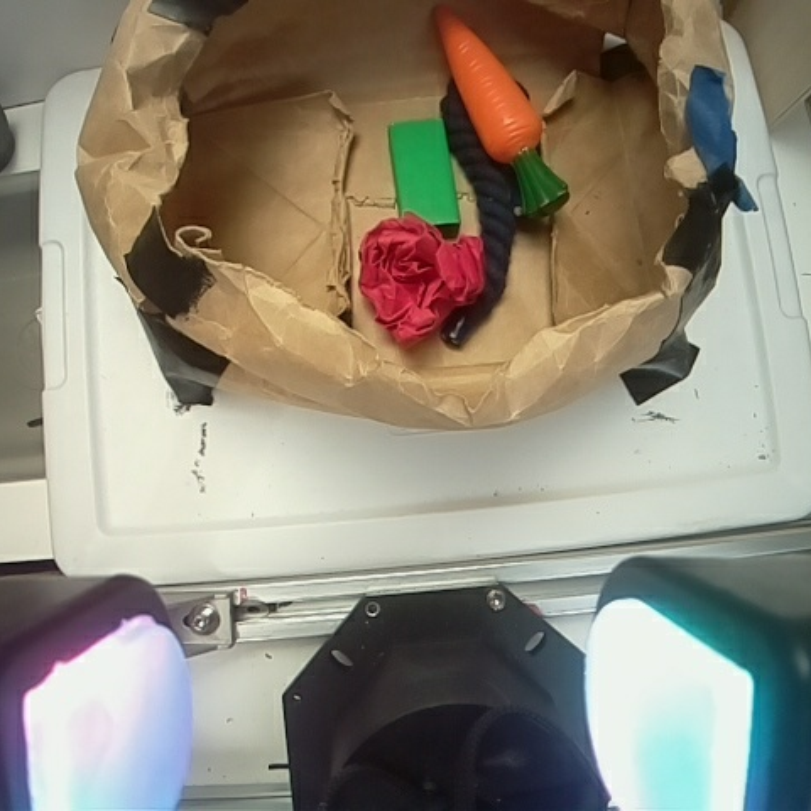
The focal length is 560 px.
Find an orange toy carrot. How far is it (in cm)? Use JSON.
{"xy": [489, 93], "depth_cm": 26.4}
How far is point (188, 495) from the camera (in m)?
0.289
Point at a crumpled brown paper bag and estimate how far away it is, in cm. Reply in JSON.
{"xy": [259, 330], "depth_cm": 17.2}
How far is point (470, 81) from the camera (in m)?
0.270
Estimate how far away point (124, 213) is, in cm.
18.2
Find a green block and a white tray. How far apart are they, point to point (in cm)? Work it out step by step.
Green block: at (424, 171), depth ≈ 28.3 cm
White tray: at (414, 492), depth ≈ 28.3 cm
Offset in the image plane ≈ 16.4 cm
Depth offset = 28.3 - 28.3 = 0.0 cm
Straight-line distance = √(offset in the image plane² + depth offset²) = √(16.4² + 0.0²) = 16.4 cm
